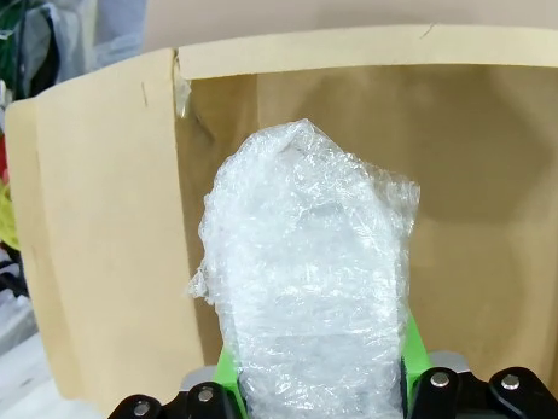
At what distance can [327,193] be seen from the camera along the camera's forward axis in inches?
4.09

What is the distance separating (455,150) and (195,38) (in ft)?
0.539

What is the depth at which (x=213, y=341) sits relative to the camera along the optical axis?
0.640ft

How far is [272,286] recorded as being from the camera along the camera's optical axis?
4.24 inches

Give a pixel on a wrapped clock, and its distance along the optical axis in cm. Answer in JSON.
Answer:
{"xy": [308, 261], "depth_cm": 10.6}

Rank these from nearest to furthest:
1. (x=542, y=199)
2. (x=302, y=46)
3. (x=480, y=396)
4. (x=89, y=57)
(x=480, y=396), (x=302, y=46), (x=542, y=199), (x=89, y=57)

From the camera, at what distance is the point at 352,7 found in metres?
0.219

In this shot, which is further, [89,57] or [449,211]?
[89,57]

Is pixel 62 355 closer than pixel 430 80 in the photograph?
No

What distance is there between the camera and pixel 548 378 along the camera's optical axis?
226 mm

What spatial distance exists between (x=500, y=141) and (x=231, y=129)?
0.458 feet

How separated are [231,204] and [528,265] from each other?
190 millimetres

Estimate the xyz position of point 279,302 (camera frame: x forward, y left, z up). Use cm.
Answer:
(10.8, 0.0, -2.3)

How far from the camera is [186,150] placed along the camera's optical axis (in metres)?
0.177

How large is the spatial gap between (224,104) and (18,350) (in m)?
1.568

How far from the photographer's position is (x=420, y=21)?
0.209 m

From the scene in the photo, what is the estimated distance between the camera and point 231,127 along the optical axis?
0.214 metres

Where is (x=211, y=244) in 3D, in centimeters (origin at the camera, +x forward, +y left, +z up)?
(11.1, 1.7, -0.9)
